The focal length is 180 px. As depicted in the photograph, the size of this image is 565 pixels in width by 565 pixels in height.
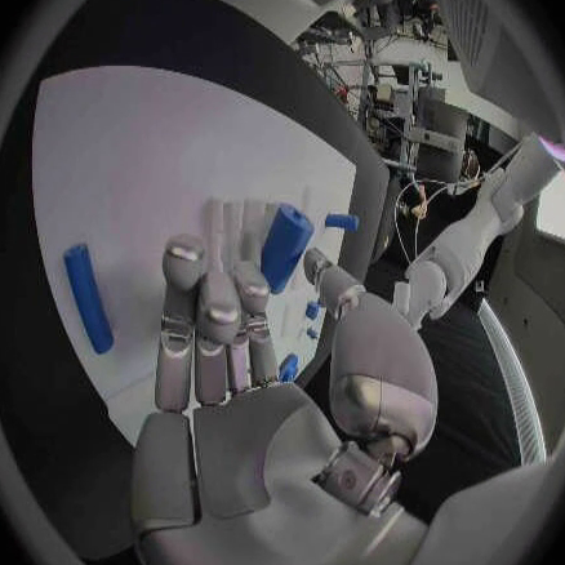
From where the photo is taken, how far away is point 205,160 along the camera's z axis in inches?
4.05

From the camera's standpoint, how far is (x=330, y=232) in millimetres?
281

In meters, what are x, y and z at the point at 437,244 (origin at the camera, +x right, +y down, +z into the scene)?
(0.340, -0.067, 0.286)

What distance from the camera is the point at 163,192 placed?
0.291 ft

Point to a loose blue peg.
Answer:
(87, 296)

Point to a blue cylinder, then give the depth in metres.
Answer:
[285,248], 0.142 metres

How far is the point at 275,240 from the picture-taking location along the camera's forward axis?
14.3 cm

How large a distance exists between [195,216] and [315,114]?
6.65 inches

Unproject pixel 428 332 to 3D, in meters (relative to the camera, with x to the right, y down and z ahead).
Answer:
(1.381, 0.375, 1.267)

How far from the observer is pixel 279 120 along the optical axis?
0.446 feet

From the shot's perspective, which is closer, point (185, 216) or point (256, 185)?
point (185, 216)

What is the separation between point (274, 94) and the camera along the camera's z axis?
0.122 m

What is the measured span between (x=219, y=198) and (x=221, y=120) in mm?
47

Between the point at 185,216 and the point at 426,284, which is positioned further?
the point at 426,284

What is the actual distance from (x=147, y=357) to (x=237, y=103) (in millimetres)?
175

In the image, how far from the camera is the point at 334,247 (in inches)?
12.40

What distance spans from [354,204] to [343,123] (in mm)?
148

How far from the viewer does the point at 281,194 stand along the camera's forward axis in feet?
0.552

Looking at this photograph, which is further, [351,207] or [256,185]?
[351,207]
